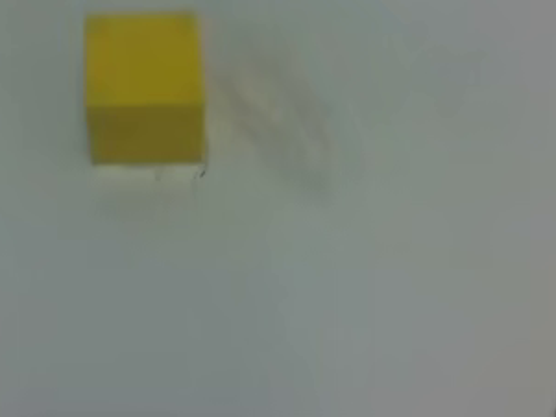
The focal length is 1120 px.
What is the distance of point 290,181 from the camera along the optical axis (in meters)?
0.384

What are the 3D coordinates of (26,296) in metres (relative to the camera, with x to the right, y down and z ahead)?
(-0.080, 0.028, 0.356)

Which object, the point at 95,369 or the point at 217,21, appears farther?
the point at 217,21

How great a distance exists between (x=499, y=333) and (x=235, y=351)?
8.2 cm

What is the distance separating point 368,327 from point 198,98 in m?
0.090

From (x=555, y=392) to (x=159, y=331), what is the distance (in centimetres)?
12.0

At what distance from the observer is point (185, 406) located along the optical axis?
34.3 cm

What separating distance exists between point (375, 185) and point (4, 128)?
13.0cm

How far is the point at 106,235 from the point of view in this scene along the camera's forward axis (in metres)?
0.369

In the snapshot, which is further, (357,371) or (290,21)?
(290,21)

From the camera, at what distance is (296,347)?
355 mm

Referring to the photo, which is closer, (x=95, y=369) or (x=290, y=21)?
(x=95, y=369)

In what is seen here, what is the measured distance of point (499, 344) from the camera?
361 millimetres

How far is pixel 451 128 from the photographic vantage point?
1.308 ft

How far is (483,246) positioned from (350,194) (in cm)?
4.6

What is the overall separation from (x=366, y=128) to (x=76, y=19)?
0.115 meters

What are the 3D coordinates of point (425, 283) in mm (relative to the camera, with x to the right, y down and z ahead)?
(47, 24, 369)

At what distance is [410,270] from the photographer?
371mm

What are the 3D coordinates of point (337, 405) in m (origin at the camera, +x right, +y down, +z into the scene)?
(0.017, 0.059, 0.347)

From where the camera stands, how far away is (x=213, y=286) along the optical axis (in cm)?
36.2

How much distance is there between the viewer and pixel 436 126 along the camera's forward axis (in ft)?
1.308
